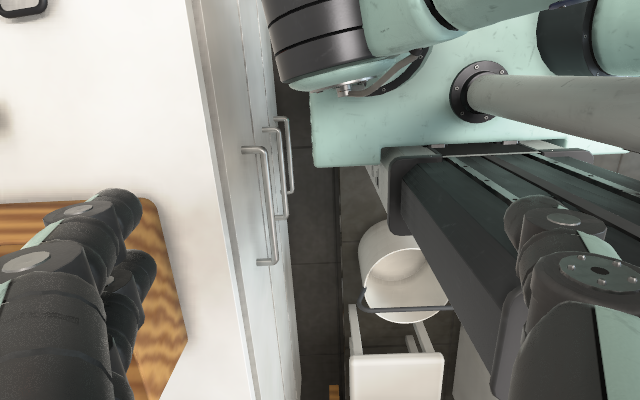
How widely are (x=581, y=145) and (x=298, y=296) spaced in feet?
4.886

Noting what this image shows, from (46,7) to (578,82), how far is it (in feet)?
2.183

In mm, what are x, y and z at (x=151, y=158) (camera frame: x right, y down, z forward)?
(-288, -71, 577)

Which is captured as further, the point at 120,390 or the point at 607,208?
the point at 607,208

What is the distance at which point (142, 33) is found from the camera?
0.509m

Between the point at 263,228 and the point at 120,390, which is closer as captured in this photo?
the point at 120,390

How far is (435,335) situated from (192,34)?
5.493ft

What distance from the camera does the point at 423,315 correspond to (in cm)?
131.5

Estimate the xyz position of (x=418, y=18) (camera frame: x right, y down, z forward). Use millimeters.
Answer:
(64, -118, 220)

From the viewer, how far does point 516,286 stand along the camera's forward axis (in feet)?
0.721

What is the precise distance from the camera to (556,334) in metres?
0.070

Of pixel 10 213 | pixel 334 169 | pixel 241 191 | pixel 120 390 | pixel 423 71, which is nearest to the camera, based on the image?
pixel 120 390

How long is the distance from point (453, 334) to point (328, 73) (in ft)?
5.653

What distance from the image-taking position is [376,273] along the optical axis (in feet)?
5.066

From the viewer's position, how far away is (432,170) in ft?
1.452

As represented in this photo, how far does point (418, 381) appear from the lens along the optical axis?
1293mm

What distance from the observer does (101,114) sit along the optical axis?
55.1cm

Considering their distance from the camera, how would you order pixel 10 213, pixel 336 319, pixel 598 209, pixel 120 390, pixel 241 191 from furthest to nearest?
pixel 336 319
pixel 241 191
pixel 10 213
pixel 598 209
pixel 120 390

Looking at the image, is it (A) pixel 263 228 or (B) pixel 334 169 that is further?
(B) pixel 334 169

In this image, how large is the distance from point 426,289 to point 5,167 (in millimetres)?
1360

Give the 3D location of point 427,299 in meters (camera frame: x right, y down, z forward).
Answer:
(0.436, 0.403, 1.368)

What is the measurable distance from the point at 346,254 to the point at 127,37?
1194mm

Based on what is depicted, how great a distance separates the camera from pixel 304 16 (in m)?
0.268
